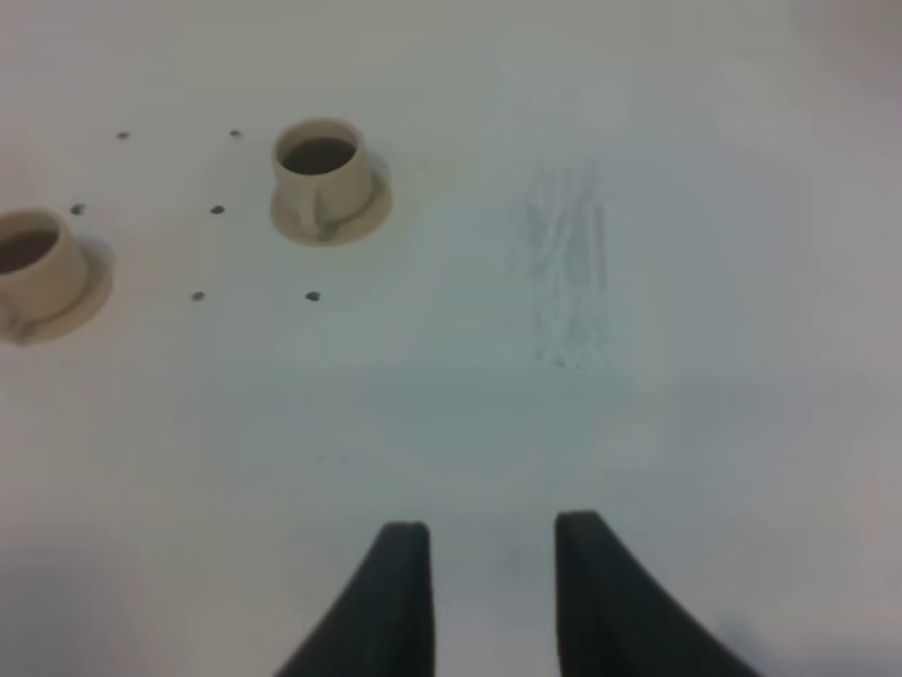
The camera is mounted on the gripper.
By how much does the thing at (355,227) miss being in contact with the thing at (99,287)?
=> roughly 9.4 centimetres
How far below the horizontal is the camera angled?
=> roughly 51 deg
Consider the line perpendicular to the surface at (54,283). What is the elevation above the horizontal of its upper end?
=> roughly 2 deg
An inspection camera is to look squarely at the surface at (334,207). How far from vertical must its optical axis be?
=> roughly 89 deg
